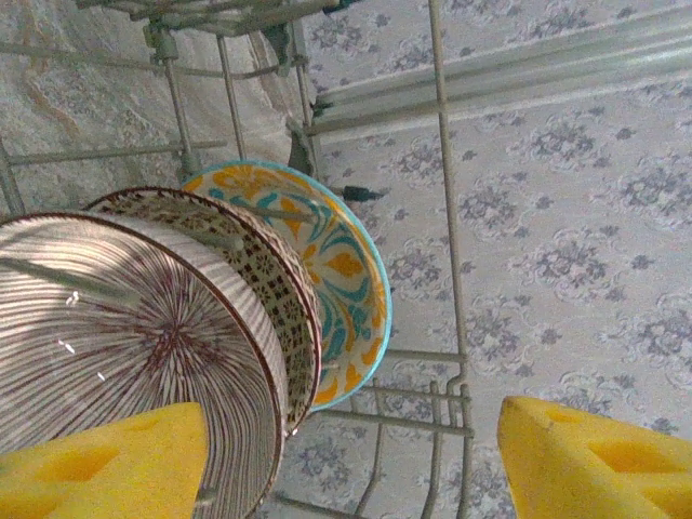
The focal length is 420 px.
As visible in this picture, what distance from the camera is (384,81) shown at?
1.455ft

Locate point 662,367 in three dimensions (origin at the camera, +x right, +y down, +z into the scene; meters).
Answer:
(0.214, 0.073, 0.283)

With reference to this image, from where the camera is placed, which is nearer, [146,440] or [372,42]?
[146,440]

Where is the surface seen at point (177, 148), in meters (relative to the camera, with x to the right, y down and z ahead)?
(-0.102, -0.067, 0.253)

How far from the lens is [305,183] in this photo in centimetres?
16.4

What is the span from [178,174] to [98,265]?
133 mm

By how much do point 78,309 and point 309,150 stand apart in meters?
0.149

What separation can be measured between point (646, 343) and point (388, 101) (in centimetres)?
32.0

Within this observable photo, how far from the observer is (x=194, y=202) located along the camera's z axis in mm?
141

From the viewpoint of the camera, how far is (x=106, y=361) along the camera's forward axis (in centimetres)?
16.3

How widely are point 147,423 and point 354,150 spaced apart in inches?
16.65

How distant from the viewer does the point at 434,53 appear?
1.317 feet

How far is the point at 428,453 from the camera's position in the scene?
32.2 cm

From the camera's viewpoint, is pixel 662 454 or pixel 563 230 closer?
pixel 662 454

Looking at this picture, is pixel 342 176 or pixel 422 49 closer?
pixel 422 49

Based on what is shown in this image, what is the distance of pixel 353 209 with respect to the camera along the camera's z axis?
1.449ft

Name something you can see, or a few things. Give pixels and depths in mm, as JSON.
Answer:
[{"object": "brown-striped round bowl", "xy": [120, 346], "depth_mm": 164}]

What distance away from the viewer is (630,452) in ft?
0.231
